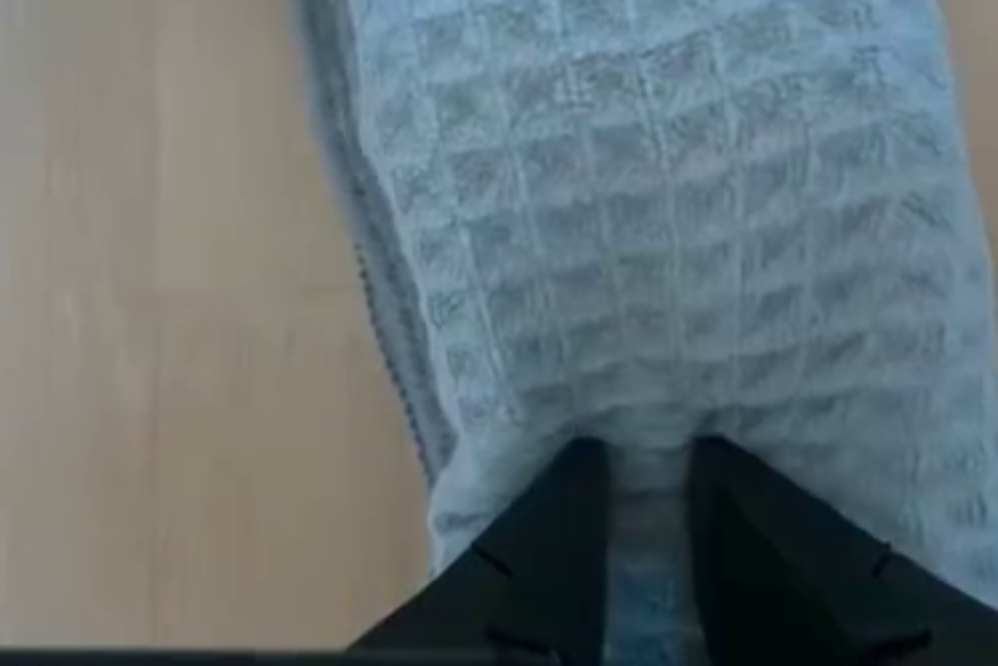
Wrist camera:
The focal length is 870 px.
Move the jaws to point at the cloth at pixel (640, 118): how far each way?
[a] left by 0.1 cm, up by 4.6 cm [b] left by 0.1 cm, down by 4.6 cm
[a]

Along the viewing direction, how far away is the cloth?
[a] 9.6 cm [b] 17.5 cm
[a]

